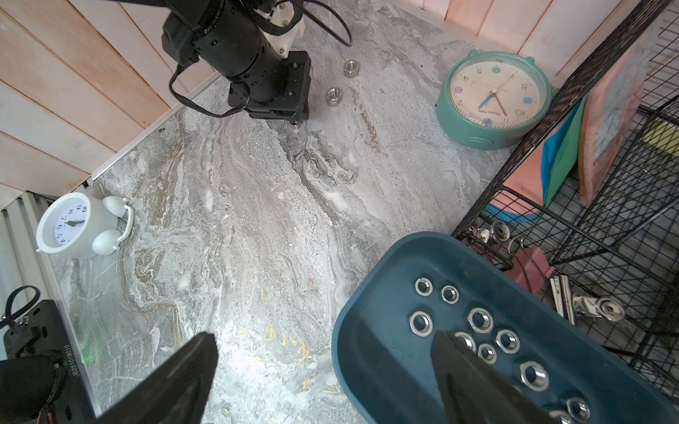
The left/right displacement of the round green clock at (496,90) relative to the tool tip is 22cm right.
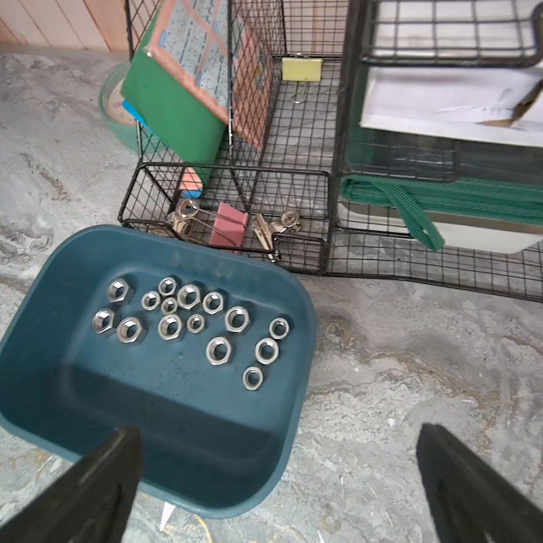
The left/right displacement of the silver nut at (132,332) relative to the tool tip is 15cm left.
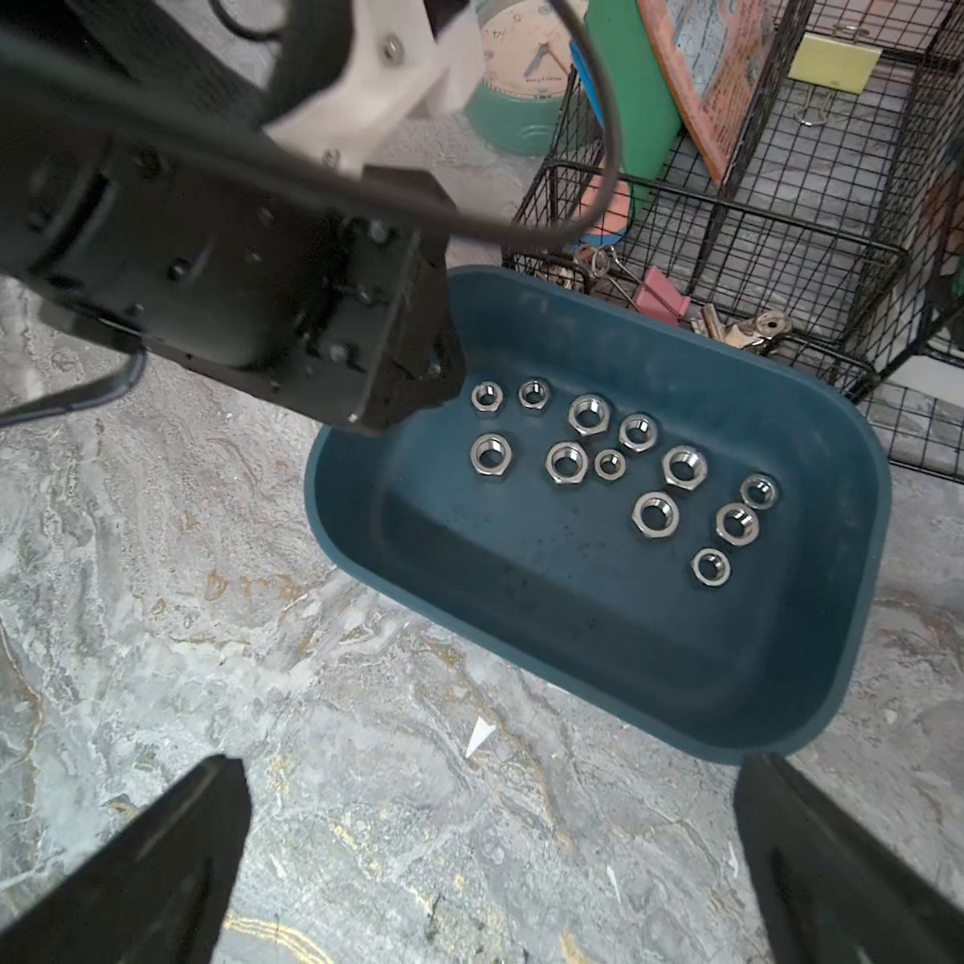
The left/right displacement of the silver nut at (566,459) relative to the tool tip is 4cm right.
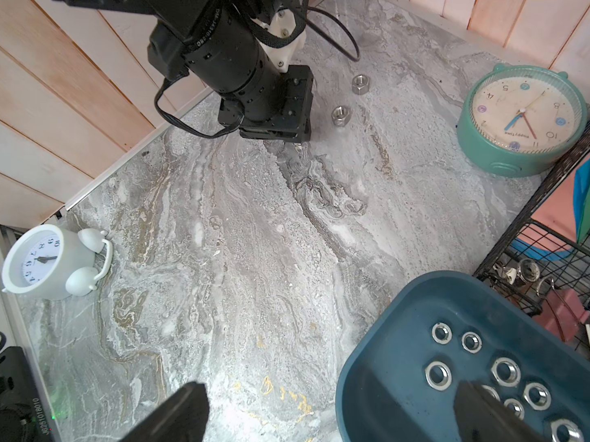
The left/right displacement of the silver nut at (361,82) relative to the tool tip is 4cm right.
